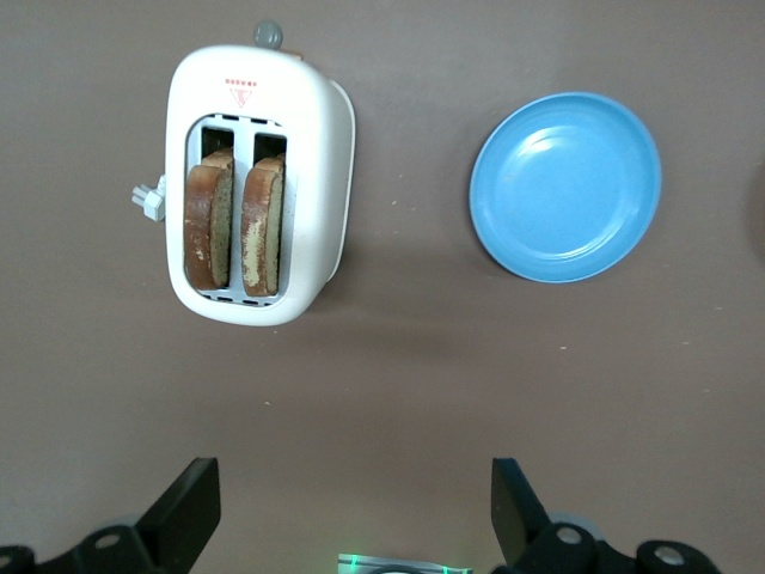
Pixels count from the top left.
Looking down the gripper's axis, the fingertips are behind the white toaster by 204mm.
The axial distance from the jaws to the blue plate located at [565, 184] is 349mm.
For the fingers to line up with the blue plate, the hand should shift 204mm right.
To bring the jaws onto the blue plate vertically in the wrist view, the gripper should travel 148mm up.
In the end effector frame, the vertical misalignment between the approach axis and the white toaster is 166mm up.
The lateral move that lines the hand up with the white toaster is 43mm left.
